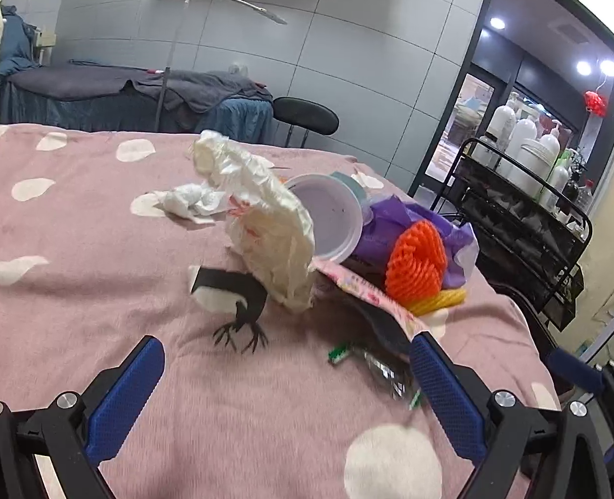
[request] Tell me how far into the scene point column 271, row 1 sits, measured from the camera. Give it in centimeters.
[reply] about 113.5 cm
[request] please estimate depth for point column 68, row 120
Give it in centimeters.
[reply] about 89.1 cm
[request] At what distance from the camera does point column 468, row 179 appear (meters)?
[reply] about 0.807 m
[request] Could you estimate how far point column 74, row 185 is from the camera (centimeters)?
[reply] about 31.2 cm
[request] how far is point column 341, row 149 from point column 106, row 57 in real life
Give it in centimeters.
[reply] about 178.6 cm
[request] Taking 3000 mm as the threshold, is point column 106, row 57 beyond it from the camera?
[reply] nope
